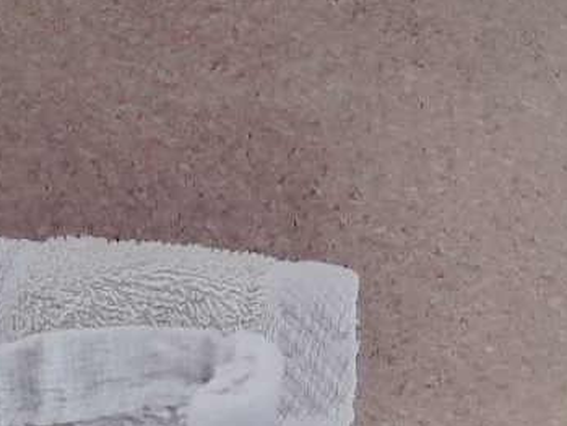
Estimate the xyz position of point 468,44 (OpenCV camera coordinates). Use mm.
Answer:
(46, -42, 211)

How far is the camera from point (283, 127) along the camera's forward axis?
204mm

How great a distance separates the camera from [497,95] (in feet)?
0.686

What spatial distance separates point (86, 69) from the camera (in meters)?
0.204

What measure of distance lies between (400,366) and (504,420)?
2.8 cm

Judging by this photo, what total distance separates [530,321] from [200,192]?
0.081 metres

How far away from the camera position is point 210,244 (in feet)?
0.649

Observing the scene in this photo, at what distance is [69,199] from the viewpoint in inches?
7.80

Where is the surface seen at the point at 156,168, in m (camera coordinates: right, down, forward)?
(-0.028, -0.010, 0.200)

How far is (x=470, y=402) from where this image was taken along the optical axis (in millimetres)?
194

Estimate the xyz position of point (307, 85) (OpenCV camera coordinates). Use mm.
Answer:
(6, -30, 206)

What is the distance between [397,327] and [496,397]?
0.093 feet

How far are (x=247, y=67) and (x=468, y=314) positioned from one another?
0.249 feet

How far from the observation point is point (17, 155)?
19.9 cm

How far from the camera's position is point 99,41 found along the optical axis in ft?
0.676

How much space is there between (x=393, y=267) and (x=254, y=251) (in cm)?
3.1

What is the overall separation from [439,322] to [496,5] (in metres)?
0.081

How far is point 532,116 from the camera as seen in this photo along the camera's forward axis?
0.209 m
